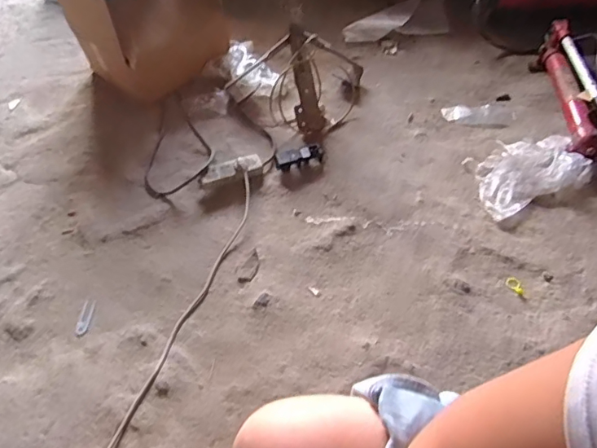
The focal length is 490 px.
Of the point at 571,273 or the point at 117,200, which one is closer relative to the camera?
the point at 571,273

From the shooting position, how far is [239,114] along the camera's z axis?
1454mm

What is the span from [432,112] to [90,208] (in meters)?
0.994

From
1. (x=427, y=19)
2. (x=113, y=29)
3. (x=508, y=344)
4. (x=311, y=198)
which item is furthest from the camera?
(x=427, y=19)

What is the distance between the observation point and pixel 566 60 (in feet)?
4.619

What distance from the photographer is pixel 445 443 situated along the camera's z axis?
301 millimetres

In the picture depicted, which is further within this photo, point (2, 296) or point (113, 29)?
point (113, 29)

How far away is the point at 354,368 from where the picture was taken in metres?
0.945

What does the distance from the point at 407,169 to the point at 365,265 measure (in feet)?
1.024

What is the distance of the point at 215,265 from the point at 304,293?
0.726 ft

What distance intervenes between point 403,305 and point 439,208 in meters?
0.276

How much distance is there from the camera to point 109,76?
1.570 metres

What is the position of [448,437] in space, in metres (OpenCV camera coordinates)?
(0.091, 0.130, 0.302)

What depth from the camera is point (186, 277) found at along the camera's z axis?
1.114 meters

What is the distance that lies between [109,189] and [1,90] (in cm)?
68.9

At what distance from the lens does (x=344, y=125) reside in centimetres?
138.1

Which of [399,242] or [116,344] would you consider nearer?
[116,344]

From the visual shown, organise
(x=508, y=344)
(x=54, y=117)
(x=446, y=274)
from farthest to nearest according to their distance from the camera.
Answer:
(x=54, y=117), (x=446, y=274), (x=508, y=344)

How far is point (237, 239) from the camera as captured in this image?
1160 mm

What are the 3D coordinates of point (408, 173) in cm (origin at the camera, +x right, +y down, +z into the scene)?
(27.9, -12.7, 125.4)

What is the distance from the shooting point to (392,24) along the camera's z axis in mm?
1682

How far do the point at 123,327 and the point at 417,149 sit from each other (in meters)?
0.856

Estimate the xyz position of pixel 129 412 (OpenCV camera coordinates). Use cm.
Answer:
(-31.8, 35.4, 90.9)
